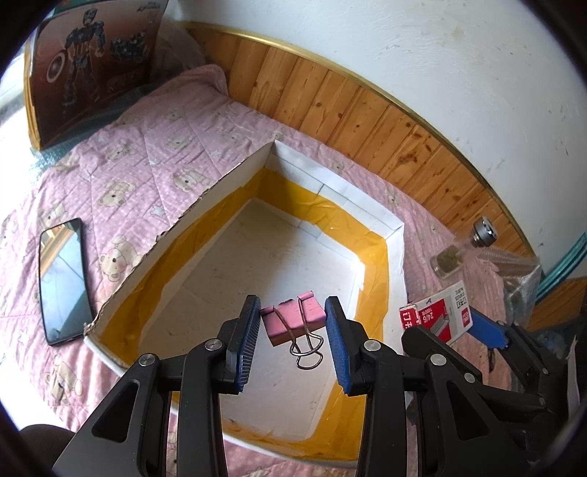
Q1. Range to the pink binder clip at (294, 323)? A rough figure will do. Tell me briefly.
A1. The range from the camera to the pink binder clip at (294, 323) is 11 centimetres.

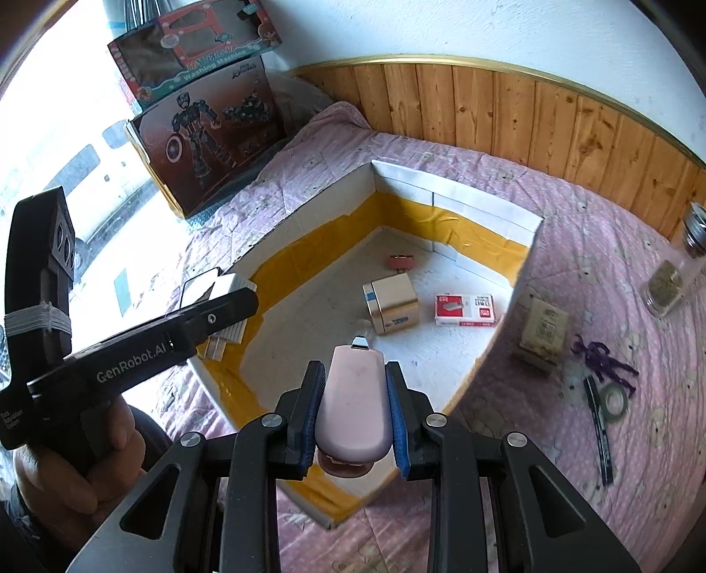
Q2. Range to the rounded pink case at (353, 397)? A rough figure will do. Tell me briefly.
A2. The range from the camera to the rounded pink case at (353, 397) is 10 centimetres.

